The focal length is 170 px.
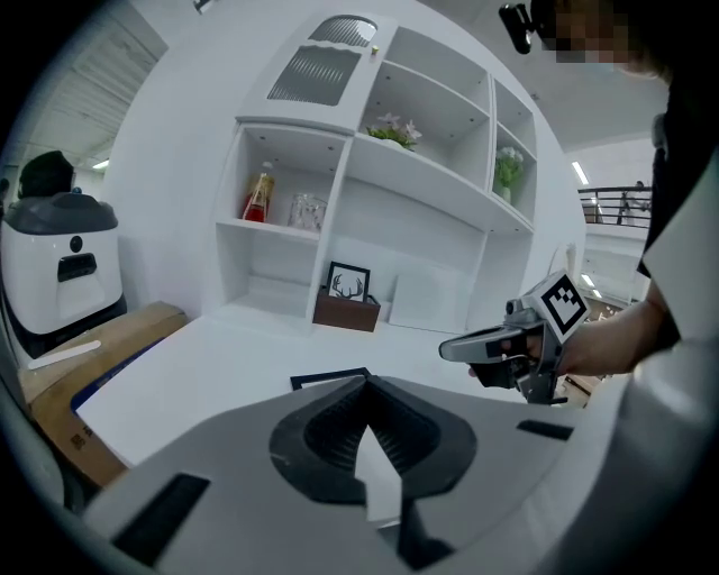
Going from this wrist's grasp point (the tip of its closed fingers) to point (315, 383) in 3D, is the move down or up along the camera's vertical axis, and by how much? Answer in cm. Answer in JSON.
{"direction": "down", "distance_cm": 10.7}

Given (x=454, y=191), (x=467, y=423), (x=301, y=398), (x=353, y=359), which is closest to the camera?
(x=467, y=423)

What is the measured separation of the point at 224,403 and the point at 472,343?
1.116ft

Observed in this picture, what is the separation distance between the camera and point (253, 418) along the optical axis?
52 mm

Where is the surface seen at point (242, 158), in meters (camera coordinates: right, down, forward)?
(-0.302, -0.331, 0.311)

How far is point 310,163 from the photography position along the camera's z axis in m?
0.449

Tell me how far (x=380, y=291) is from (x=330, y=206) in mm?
402

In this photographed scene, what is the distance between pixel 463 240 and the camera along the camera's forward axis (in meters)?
0.680

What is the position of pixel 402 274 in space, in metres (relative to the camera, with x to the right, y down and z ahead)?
(0.164, -0.060, 0.668)

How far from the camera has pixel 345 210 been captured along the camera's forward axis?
0.581 m

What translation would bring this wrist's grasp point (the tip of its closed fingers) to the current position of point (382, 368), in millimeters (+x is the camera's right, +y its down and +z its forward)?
(39, 129, 257)

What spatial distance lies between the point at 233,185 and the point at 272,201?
201mm

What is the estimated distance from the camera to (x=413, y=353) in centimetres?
47.4

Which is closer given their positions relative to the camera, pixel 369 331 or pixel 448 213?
pixel 369 331

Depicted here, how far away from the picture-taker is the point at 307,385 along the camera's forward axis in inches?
9.92

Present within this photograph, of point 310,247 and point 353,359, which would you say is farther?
point 310,247

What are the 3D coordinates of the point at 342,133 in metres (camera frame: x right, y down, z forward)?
(-0.045, -0.357, 0.303)

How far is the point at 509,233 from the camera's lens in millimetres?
561

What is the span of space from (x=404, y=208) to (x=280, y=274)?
53.7 centimetres

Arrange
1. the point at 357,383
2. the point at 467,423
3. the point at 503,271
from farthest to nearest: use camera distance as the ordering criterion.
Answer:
the point at 503,271, the point at 357,383, the point at 467,423

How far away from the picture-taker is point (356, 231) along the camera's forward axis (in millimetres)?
607

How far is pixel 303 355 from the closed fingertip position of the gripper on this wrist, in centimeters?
28.4

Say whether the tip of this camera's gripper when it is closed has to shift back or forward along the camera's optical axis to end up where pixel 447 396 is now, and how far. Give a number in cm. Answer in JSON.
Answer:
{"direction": "back", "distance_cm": 4.0}

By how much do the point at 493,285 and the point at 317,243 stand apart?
745 mm

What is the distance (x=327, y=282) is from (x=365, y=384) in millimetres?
512

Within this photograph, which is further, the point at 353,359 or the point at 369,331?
the point at 369,331

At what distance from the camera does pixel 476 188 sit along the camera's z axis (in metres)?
0.386
